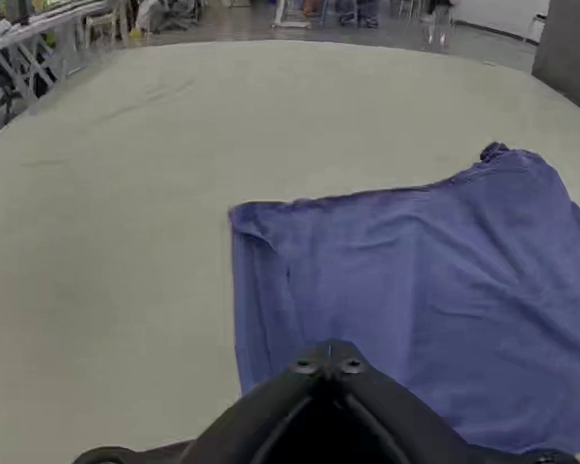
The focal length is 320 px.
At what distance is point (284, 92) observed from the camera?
701mm

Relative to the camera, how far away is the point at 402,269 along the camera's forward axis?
335 mm

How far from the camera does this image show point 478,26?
529.3 centimetres

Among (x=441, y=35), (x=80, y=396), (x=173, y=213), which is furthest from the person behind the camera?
(x=441, y=35)

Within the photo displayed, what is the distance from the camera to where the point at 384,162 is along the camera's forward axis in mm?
499

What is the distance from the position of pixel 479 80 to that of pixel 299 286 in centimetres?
101.7

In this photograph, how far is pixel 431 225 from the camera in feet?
1.22

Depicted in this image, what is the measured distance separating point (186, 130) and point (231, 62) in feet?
1.50

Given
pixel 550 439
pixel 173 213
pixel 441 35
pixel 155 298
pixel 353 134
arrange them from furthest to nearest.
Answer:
pixel 441 35
pixel 353 134
pixel 173 213
pixel 155 298
pixel 550 439

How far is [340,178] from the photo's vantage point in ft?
1.53

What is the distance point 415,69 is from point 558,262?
32.48 inches

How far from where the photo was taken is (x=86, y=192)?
45.1 cm

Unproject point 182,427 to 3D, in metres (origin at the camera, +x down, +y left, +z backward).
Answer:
(0.169, 0.096, -0.236)

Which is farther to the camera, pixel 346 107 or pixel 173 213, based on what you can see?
pixel 346 107

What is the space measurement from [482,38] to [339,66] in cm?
595.8

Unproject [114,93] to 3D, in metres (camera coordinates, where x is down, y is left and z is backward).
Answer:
(-0.370, 0.502, -0.751)

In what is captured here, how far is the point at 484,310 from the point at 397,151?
0.32m

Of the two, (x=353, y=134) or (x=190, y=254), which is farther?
(x=353, y=134)

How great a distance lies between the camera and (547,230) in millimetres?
348

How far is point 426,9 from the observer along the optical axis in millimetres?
4912

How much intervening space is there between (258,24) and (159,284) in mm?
4667

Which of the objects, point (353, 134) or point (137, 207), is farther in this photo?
point (353, 134)

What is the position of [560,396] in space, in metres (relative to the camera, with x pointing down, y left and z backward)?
(0.173, -0.259, -0.210)
